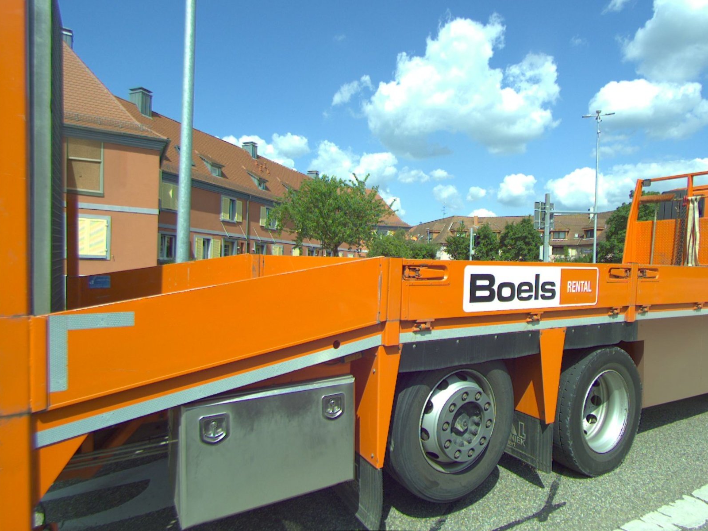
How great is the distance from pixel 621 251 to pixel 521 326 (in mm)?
5933

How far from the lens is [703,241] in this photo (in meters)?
6.55

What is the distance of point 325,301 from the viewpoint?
1.97 m

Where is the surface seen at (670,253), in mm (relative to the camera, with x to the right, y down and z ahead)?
(5217, -185, 6970)

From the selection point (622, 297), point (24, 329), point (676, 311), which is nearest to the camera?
point (24, 329)

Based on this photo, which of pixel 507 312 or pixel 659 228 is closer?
pixel 507 312

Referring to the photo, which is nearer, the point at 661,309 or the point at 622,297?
the point at 622,297

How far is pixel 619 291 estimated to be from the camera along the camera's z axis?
10.3ft

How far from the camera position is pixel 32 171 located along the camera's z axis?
279cm

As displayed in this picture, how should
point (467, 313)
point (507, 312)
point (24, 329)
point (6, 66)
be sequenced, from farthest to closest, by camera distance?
point (24, 329), point (507, 312), point (467, 313), point (6, 66)

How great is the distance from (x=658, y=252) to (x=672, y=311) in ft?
13.8

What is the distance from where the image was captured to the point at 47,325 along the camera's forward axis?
335 centimetres

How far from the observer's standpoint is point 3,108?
139 centimetres

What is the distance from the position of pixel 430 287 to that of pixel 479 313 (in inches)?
16.0

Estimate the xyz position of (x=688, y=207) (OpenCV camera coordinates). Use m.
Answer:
(5.32, -0.88, 6.72)

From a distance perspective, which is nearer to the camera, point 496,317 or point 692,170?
point 496,317

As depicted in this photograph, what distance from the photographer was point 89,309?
145 inches

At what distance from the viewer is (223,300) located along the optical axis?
13.0ft

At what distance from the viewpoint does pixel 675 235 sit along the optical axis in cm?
690

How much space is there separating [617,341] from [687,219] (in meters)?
4.58

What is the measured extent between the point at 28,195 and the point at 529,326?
10.7 feet

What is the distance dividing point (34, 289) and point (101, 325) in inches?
17.1

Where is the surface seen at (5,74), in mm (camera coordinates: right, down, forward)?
(-1107, -585, 1442)
